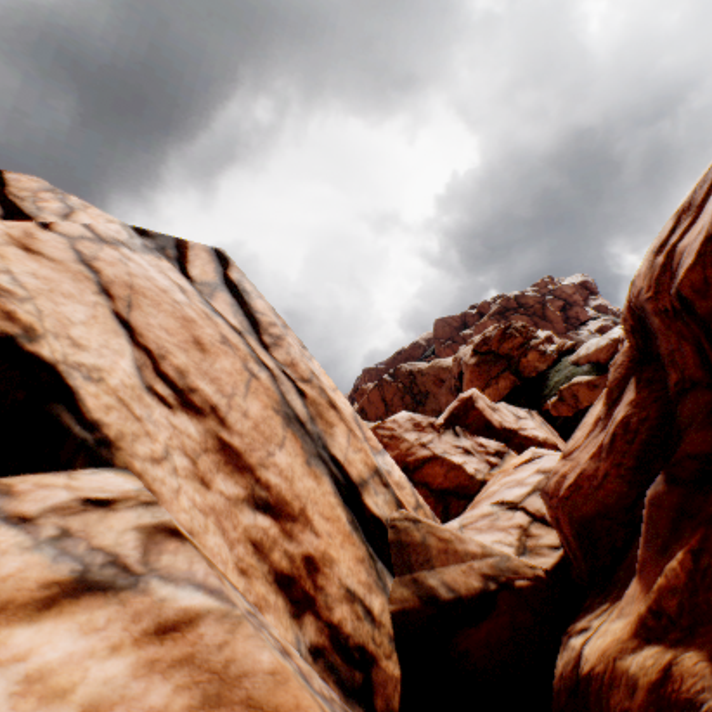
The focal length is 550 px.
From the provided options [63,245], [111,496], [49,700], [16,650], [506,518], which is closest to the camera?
[49,700]

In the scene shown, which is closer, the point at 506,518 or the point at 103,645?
the point at 103,645

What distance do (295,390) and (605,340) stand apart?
48083 millimetres

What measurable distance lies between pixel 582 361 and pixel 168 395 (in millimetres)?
53155

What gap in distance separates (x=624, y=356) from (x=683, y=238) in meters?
5.12

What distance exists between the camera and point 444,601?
12.0 m

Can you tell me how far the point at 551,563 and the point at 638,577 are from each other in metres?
8.14

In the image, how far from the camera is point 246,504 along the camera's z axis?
10.0 metres

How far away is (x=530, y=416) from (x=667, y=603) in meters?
30.8

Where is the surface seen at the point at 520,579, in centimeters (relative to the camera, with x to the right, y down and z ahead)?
(349, 464, 1217)

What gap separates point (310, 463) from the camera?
1254 cm

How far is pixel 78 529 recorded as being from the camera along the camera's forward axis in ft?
18.2

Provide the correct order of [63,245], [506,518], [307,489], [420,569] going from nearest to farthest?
[63,245] < [307,489] < [420,569] < [506,518]

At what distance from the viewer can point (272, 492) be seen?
1080 cm

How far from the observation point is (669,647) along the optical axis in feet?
21.6

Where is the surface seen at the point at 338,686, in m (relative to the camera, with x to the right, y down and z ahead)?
(-0.26, 5.26, 9.56)

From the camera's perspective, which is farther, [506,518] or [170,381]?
[506,518]

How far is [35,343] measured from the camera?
7.36 meters

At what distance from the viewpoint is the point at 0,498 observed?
5806mm

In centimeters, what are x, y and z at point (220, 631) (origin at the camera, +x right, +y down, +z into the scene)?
(-105, 213, 464)

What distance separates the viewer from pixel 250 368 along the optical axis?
12628mm

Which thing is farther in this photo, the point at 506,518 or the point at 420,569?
the point at 506,518

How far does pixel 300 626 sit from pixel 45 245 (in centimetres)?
762
